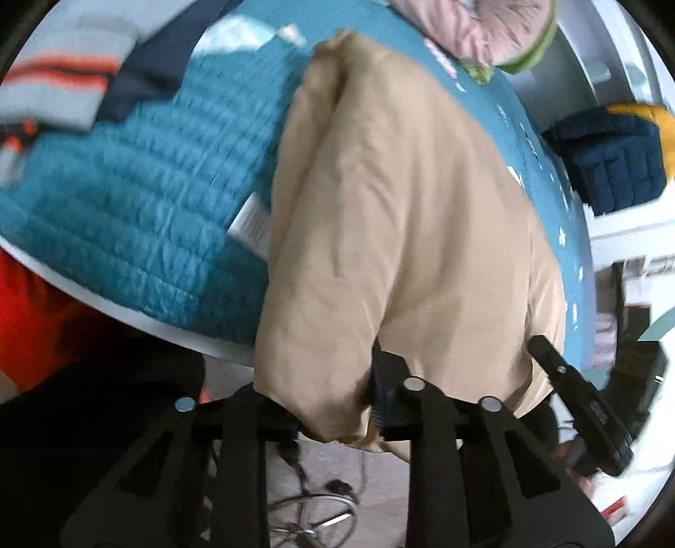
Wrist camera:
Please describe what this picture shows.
A black gripper is holding a piece of fabric over a padded surface, with other textile items lying around it and a wheeled base visible on the floor below.
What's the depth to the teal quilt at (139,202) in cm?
I'd say 9.5 cm.
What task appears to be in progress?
Handling or folding a cloth item.
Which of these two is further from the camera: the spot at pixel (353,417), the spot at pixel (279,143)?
The farther one is the spot at pixel (279,143).
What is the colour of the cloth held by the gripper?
The cloth is beige.
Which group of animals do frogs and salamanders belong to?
Frogs and salamanders are amphibians.
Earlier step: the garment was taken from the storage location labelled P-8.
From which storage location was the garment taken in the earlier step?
Location P-8.
